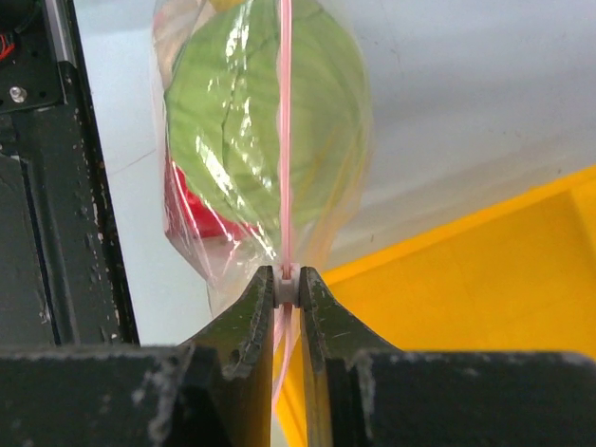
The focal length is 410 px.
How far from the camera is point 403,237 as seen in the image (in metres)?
0.414

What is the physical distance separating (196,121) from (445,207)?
321 millimetres

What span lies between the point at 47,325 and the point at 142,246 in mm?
113

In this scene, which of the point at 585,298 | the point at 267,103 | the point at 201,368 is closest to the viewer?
the point at 201,368

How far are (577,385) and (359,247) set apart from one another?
0.378 meters

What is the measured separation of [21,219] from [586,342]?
0.575m

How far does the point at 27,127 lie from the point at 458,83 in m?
0.433

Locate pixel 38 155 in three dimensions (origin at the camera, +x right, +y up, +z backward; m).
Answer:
(-0.250, 0.066, -0.385)

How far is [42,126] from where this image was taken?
1.268 ft

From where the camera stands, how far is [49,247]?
1.251ft

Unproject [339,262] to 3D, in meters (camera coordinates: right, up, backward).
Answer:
(0.041, -0.039, -0.407)

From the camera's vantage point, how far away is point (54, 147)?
15.24 inches

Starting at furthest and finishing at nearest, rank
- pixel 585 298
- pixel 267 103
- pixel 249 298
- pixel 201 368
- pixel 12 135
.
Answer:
pixel 585 298
pixel 12 135
pixel 267 103
pixel 249 298
pixel 201 368

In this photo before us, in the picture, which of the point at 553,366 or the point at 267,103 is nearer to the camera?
the point at 553,366

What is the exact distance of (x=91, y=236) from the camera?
38.6 cm

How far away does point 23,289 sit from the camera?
1.231 ft

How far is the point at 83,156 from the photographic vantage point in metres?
0.390

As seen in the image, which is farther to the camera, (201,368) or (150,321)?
(150,321)

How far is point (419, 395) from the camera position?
32 mm

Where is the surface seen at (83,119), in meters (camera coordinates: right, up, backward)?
(-0.211, 0.102, -0.394)

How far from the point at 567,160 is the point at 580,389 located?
483 mm

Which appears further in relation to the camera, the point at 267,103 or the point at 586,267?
the point at 586,267

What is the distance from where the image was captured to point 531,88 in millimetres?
432
